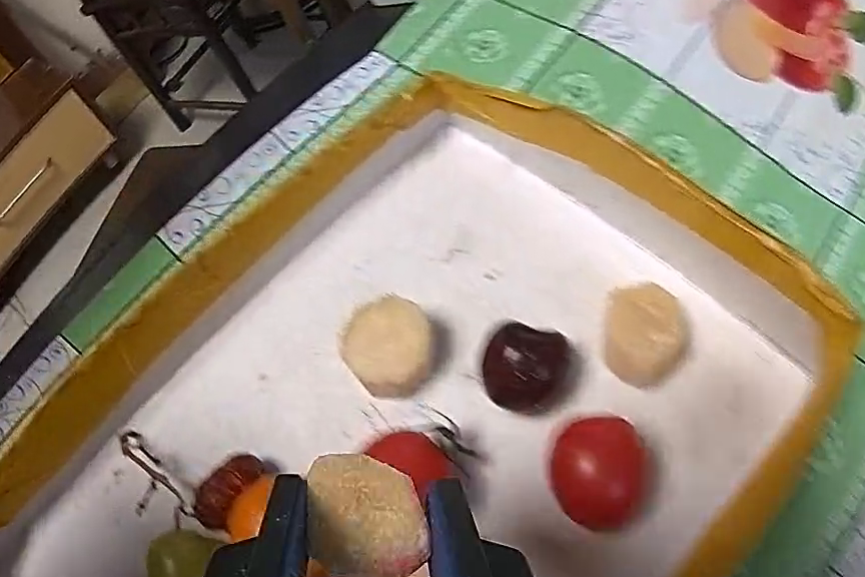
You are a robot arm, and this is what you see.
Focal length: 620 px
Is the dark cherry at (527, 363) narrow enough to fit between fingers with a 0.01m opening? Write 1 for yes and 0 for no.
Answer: 0
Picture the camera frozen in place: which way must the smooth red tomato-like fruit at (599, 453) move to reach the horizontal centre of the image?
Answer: left
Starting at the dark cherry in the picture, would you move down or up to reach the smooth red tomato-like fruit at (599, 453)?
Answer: down
